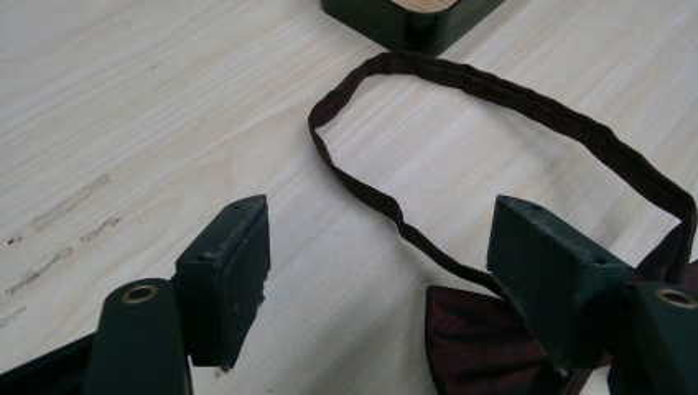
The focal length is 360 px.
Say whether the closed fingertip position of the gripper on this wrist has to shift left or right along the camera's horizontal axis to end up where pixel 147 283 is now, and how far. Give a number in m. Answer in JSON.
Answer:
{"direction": "left", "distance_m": 0.048}

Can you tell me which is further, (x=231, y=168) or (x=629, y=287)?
(x=231, y=168)

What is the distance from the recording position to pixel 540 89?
7.66 inches

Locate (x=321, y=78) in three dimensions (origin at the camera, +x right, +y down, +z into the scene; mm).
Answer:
(-16, -69, 205)

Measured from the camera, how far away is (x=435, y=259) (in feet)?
0.487

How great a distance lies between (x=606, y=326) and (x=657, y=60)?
0.210 metres

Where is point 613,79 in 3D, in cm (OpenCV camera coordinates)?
(14.6, -6.5, 19.6)

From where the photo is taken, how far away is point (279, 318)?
0.142 metres

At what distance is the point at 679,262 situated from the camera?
0.403ft

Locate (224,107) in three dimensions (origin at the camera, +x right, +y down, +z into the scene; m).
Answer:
(-0.069, -0.050, 0.197)

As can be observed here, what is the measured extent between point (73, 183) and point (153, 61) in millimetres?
88

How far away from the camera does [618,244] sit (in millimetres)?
151

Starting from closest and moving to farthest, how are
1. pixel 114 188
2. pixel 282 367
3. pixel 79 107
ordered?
pixel 282 367 < pixel 114 188 < pixel 79 107

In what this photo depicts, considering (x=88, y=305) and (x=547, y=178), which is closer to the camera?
(x=88, y=305)

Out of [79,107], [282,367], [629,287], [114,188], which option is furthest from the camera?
[79,107]

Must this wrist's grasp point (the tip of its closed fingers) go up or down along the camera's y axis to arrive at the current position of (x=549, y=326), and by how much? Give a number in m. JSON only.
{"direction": "down", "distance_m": 0.020}

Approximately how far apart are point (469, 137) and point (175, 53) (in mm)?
184

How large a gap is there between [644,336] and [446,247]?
9.8 cm

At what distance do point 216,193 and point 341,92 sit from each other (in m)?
0.085

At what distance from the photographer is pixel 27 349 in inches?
5.51

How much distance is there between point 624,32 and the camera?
0.702 feet

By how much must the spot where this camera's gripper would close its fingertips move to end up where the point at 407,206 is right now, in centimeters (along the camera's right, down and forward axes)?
(1.7, -0.3, 5.1)

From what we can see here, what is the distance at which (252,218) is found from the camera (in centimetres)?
8.6

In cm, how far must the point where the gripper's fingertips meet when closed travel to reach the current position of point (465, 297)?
5.2

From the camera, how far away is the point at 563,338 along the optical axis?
0.072 meters

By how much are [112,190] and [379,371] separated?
0.151 metres
